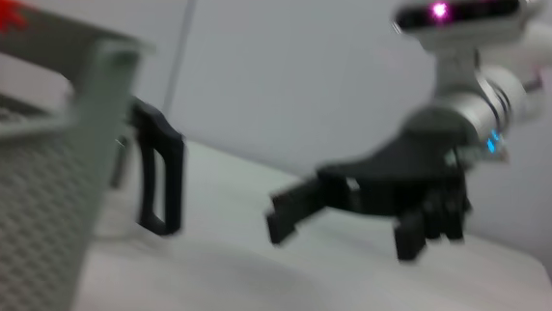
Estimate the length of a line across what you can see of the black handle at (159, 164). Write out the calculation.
Real size ≈ 11.0 cm
Endpoints: (155, 109), (165, 235)
Size in pixels = √((165 - 155)² + (235 - 109)²) = 126 px
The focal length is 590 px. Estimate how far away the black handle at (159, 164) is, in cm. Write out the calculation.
Distance from the camera = focal length · real size / size in pixels = 590 · 11.0 / 126 = 51.5 cm
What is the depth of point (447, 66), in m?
0.459
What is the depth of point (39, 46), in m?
0.380
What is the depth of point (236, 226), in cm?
63.2
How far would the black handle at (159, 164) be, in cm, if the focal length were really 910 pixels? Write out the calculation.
Distance from the camera = focal length · real size / size in pixels = 910 · 11.0 / 126 = 79.4 cm
